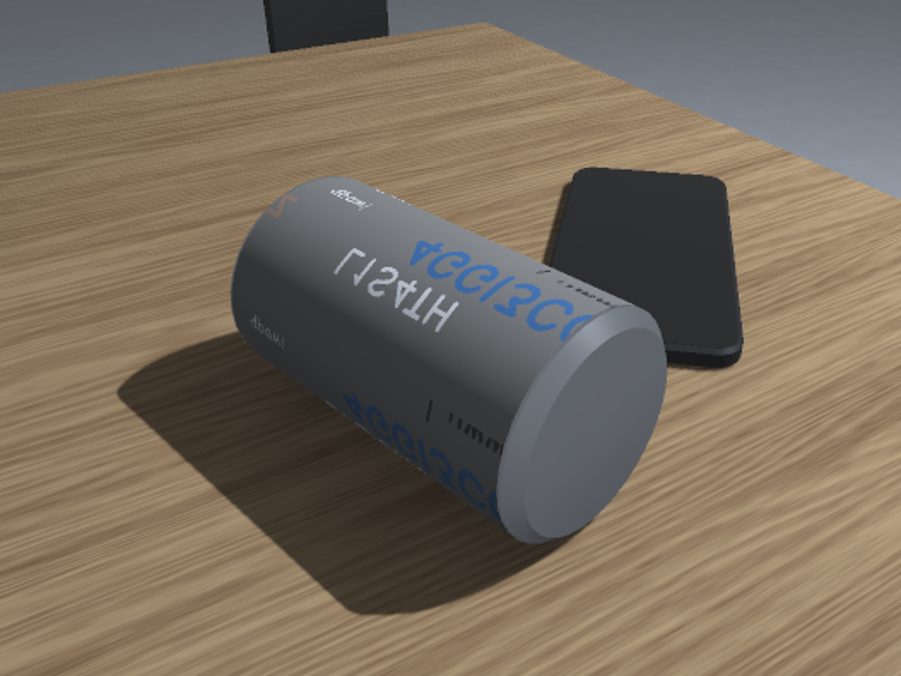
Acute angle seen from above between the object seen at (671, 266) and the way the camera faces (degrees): 14
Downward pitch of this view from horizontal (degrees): 34
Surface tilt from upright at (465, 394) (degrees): 32
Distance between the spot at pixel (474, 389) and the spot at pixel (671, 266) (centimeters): 16.1
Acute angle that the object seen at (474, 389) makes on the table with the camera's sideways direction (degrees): 46
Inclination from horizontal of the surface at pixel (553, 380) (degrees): 54
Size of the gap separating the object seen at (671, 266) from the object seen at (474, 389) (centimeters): 2.7
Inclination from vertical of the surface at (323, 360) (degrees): 8
